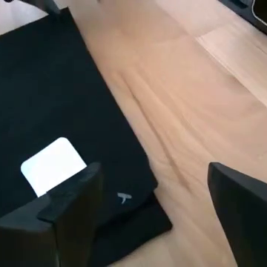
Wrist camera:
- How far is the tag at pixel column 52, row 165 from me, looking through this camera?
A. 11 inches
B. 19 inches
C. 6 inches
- C
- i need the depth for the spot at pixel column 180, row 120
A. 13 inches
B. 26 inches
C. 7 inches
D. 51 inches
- C
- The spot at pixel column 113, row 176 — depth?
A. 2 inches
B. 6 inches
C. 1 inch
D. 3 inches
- B
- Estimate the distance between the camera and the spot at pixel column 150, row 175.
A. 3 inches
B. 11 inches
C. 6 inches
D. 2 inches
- C
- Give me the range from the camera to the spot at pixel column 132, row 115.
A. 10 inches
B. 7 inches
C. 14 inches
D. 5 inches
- B
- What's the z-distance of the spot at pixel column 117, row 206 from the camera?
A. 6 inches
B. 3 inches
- A
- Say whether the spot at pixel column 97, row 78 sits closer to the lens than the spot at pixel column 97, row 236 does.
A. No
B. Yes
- A
